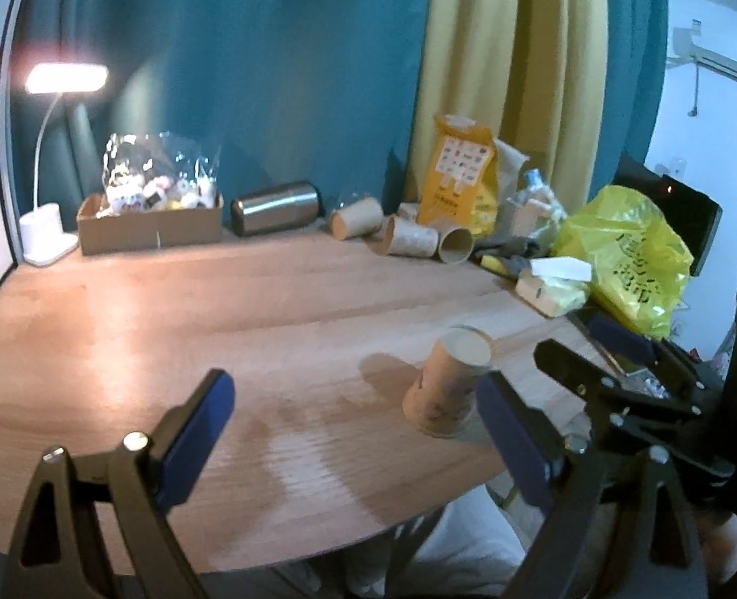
Question: Estimate the distance between the camera and the spot at <368, 474>.
Answer: 231 mm

Question: How far away does the spot at <113, 155> sit from the point where this was shot?
Answer: 380 mm

Question: How far does the camera sit from the spot at <335, 540>?
Answer: 179 mm

Question: What's the z-distance of the spot at <147, 213> from the camera?
Answer: 411 mm

Question: Tell me the distance between the camera and the spot at <210, 325>.
Answer: 335 mm

Question: closer one? the spot at <398, 541> / the spot at <230, 548>
Answer: the spot at <230, 548>

